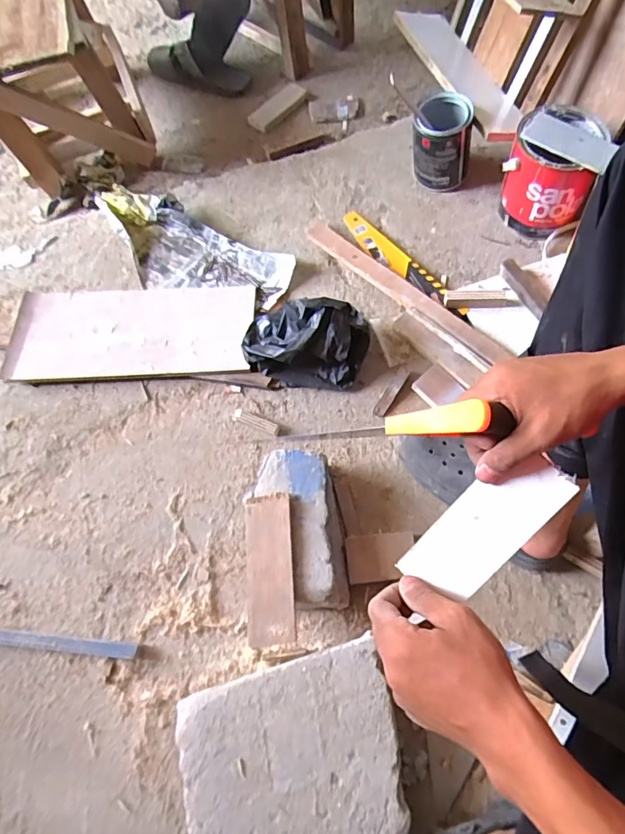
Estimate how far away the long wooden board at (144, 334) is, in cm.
83.8
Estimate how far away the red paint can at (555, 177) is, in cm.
89.9
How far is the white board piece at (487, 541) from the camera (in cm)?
38.5
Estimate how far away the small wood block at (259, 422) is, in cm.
77.7
